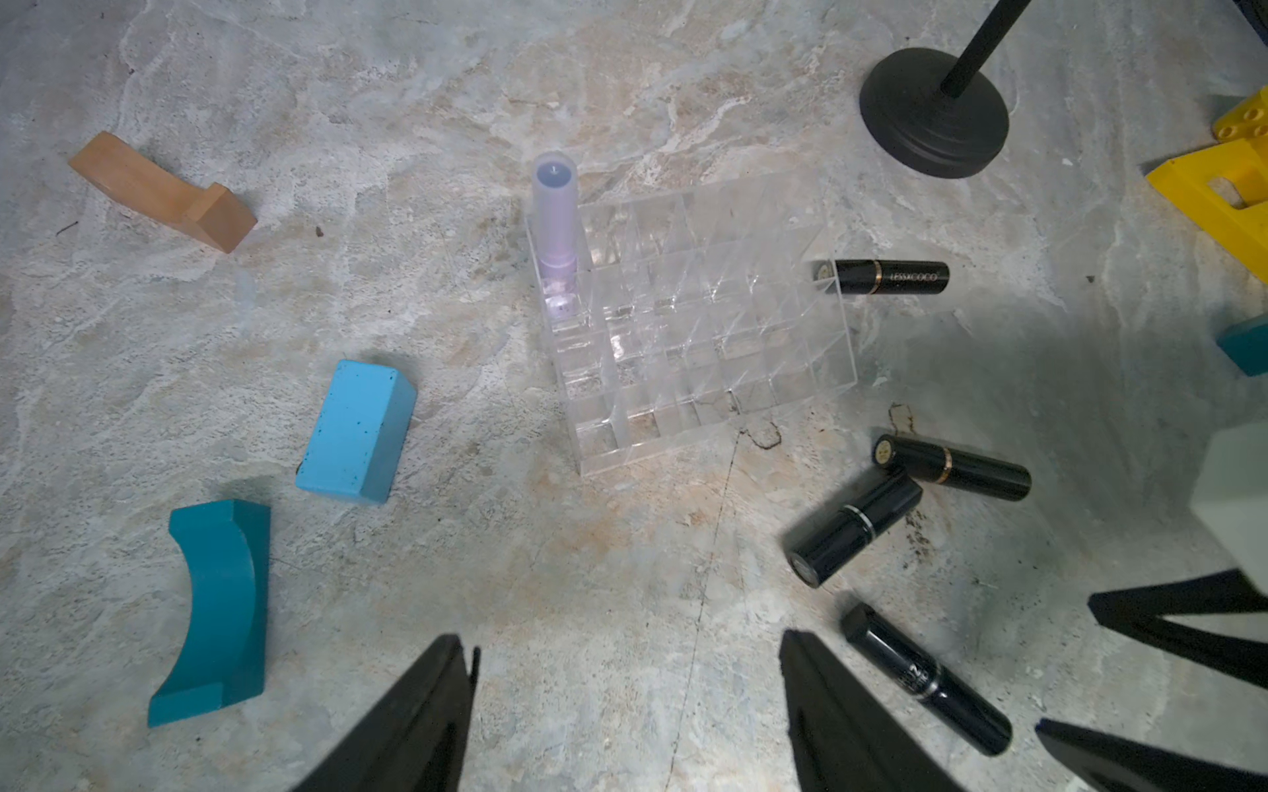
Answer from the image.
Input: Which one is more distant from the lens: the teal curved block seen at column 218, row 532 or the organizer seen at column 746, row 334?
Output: organizer
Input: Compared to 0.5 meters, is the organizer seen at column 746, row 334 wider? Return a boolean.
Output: false
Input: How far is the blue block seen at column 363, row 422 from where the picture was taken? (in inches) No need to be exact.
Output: 8
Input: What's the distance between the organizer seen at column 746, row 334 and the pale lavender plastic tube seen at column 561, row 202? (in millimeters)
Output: 148
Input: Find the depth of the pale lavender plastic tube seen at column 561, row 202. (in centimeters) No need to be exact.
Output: 16
